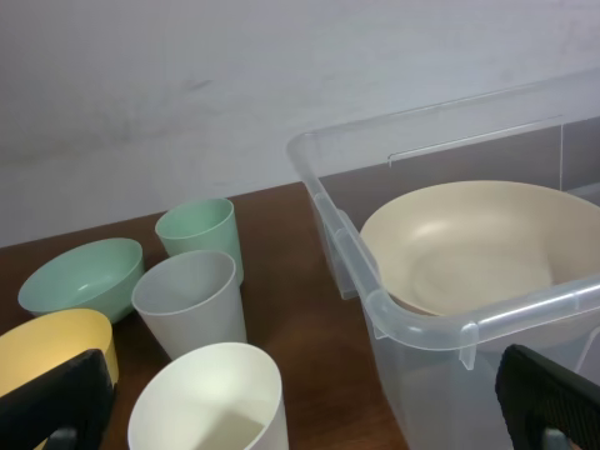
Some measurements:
Please report the distance between the lens and the spot at pixel (x=514, y=239). 36.6 cm.
Let me know the depth of the spot at pixel (x=424, y=408). 20.1 cm.
Now determine: the spot at pixel (x=304, y=98) or the spot at pixel (x=226, y=389), which is farther from the camera? The spot at pixel (x=304, y=98).
What's the depth of the spot at pixel (x=124, y=188) in this frame? 60.5 cm.
Would you say the spot at pixel (x=61, y=230) sits under 30 cm away from the camera? (yes/no) No.
What's the camera depth reading for the spot at pixel (x=418, y=353)? 16.9 cm.
How far does the spot at pixel (x=418, y=353) sit from the spot at pixel (x=61, y=230)? 61.1 cm.
Measure the straight-line distance from the spot at pixel (x=514, y=239) to the spot at pixel (x=424, y=408). 22.6 cm.
